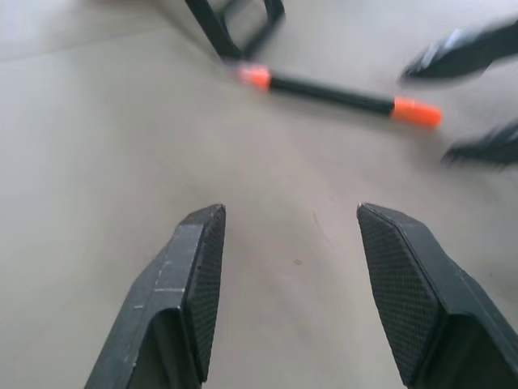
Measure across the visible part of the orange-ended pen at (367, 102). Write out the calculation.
Real size: about 13.0 cm
Endpoints: (238, 72), (441, 119)
Apparent size = sqrt((441 - 238)^2 + (119 - 72)^2) = 208 px
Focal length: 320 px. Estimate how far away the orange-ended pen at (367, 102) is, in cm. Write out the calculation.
Depth = focal length * real size / apparent size = 320 * 13.0 / 208 = 20.0 cm
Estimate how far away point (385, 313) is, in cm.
7.9
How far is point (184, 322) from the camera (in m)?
0.060
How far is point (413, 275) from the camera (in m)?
0.066
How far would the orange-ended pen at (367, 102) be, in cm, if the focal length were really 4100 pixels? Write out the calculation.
Depth = focal length * real size / apparent size = 4100 * 13.0 / 208 = 256.2 cm
